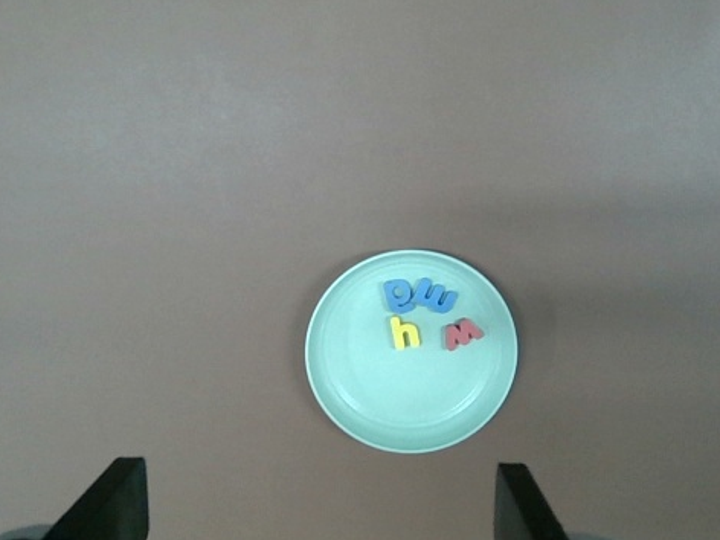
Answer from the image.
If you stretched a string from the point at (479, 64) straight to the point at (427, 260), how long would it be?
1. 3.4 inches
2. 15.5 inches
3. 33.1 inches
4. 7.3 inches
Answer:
4
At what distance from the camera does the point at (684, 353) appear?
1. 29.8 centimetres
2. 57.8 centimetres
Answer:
2
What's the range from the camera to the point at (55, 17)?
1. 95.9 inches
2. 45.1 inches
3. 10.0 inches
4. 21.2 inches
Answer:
4
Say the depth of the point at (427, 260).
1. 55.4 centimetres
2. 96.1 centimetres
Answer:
1
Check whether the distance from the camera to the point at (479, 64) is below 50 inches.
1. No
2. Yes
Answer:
2
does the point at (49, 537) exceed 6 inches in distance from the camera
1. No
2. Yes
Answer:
1
